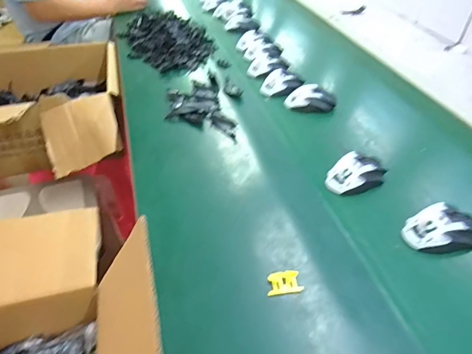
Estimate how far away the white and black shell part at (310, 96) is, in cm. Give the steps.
Endpoints: (284, 100), (336, 101)
True size ≈ 11.8 cm
Apparent size = sqrt((336 - 284)^2 + (101 - 100)^2) = 52 px
Focal length ≈ 360 px
Depth = focal length * true size / apparent size = 360 * 11.8 / 52 = 81.7 cm
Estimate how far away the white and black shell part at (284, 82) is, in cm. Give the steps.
Endpoints: (263, 95), (295, 73)
True size ≈ 9.3 cm
Apparent size = sqrt((295 - 263)^2 + (95 - 73)^2) = 39 px
Depth = focal length * true size / apparent size = 360 * 9.3 / 39 = 85.8 cm
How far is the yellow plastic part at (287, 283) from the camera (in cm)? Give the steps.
Endpoints: (267, 293), (304, 288)
True size ≈ 4.8 cm
Apparent size = sqrt((304 - 267)^2 + (293 - 288)^2) = 37 px
Depth = focal length * true size / apparent size = 360 * 4.8 / 37 = 46.7 cm
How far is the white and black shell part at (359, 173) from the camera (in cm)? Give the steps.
Endpoints: (326, 172), (386, 172)
True size ≈ 10.3 cm
Apparent size = 386 - 326 = 60 px
Depth = focal length * true size / apparent size = 360 * 10.3 / 60 = 61.8 cm
